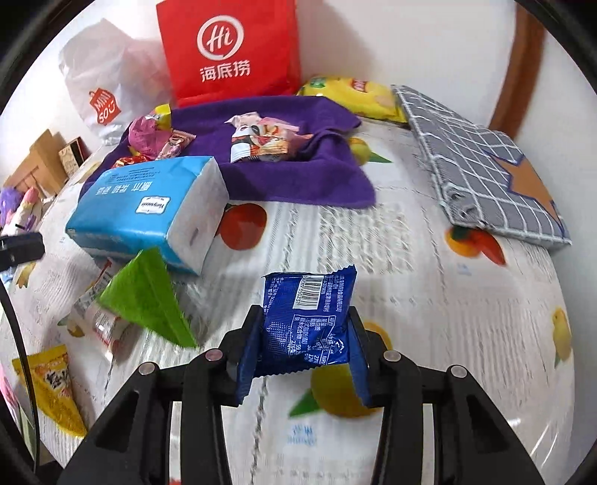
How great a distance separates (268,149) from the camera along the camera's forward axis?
17.1 centimetres

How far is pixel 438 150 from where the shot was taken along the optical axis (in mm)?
207

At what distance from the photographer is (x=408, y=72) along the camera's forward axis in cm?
31.5

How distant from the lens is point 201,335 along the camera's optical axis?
138 millimetres

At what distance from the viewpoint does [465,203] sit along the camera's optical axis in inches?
6.86

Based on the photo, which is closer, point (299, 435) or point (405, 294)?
point (299, 435)

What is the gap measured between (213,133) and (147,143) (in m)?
0.103

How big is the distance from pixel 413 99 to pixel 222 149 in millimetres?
300

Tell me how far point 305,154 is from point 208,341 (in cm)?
18.3

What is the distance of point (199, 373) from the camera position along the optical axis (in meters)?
0.064

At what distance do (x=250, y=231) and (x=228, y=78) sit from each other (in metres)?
0.293

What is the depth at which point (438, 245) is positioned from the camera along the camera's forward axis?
176 mm

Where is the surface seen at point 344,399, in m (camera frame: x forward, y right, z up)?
(0.114, 0.024, -0.086)

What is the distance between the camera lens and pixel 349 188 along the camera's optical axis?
201 millimetres

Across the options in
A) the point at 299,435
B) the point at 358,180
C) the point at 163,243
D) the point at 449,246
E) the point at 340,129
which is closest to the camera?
the point at 299,435

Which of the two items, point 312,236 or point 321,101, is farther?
point 321,101

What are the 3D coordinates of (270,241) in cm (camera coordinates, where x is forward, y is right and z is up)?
(18.2, -2.6, 1.0)

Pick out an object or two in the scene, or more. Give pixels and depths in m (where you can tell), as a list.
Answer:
- blue tissue pack [149,202]: 0.130 m
- white plastic bag [101,82]
- purple towel [299,179]: 0.190 m
- red paper bag [228,49]
